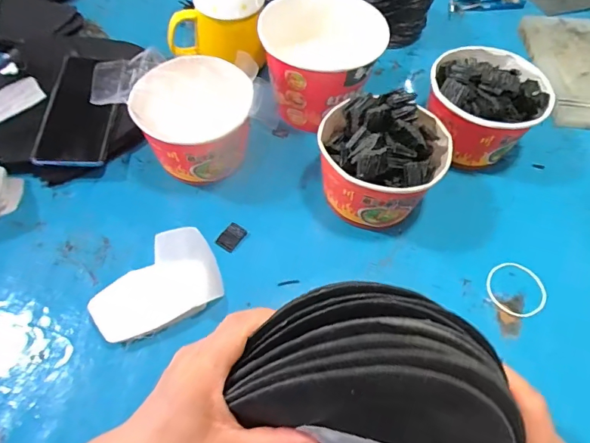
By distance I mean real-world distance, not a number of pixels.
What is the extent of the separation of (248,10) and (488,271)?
369 millimetres

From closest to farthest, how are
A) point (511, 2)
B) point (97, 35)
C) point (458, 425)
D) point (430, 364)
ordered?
1. point (430, 364)
2. point (458, 425)
3. point (97, 35)
4. point (511, 2)

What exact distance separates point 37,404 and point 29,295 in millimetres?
100

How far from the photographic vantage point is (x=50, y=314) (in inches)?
15.01

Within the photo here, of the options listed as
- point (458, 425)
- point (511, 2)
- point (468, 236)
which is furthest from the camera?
point (511, 2)

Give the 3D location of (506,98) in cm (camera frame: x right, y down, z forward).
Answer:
(20.8, -12.1, 41.9)

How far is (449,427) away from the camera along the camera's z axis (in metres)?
0.228

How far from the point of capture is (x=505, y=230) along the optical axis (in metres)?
0.447

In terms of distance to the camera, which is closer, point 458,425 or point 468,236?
point 458,425

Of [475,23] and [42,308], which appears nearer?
[42,308]

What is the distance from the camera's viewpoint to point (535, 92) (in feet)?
1.359

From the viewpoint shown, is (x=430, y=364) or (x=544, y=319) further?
(x=544, y=319)

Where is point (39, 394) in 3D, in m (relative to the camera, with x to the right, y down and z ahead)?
(-0.210, 0.141, 0.353)

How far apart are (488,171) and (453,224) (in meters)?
0.086

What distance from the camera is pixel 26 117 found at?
473 mm

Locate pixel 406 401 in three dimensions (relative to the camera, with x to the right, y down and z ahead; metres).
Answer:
(0.055, 0.088, 0.215)

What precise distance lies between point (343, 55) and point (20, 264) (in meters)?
0.376

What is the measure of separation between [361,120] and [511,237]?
0.202 metres

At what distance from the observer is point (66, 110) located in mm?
472

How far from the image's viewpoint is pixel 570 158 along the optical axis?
49.9cm

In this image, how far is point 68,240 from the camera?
1.357ft

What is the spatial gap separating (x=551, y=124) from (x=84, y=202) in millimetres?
541

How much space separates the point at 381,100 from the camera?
0.395 m
